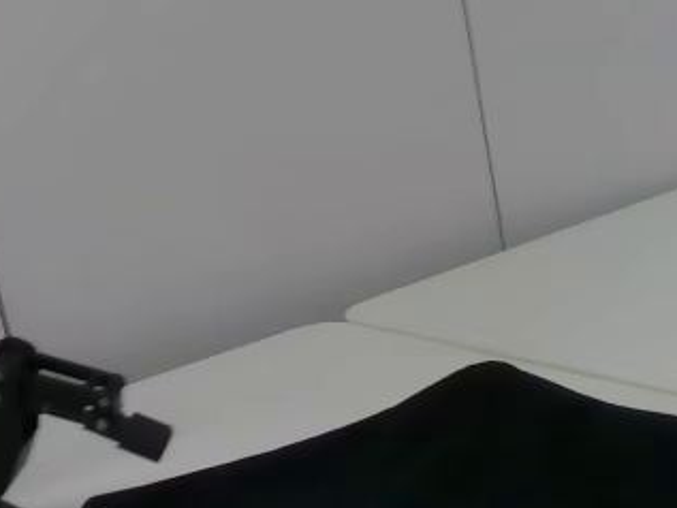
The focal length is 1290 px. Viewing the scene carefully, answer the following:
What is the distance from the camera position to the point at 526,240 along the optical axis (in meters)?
1.05

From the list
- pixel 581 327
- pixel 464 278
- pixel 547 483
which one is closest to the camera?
pixel 547 483

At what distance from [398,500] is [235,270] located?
0.40 metres

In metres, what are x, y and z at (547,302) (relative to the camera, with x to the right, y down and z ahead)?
(0.137, 0.032, 0.843)

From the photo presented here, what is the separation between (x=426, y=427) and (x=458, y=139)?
16.21 inches

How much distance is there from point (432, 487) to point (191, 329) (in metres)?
0.39

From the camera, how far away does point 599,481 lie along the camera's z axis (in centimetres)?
54.6

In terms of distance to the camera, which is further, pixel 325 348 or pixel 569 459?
pixel 325 348

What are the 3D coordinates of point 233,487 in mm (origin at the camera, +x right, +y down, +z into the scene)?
(-48, 108, 602)

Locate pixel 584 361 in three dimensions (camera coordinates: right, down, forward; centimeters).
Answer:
(13.6, 6.0, 71.0)

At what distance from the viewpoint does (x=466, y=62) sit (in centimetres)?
99.8

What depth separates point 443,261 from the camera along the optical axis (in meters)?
1.01

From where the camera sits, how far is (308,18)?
93.2 cm

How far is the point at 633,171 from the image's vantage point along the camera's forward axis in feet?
3.58

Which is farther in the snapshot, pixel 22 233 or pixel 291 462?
pixel 22 233

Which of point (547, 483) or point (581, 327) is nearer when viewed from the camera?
point (547, 483)

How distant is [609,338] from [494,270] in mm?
217

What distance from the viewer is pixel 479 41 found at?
1.00 meters

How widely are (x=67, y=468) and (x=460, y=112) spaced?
443 millimetres

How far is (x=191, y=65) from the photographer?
89.7 centimetres

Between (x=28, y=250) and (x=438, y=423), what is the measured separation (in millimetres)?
350

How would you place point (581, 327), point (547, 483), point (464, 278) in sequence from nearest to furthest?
1. point (547, 483)
2. point (581, 327)
3. point (464, 278)

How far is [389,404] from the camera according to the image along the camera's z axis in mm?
706
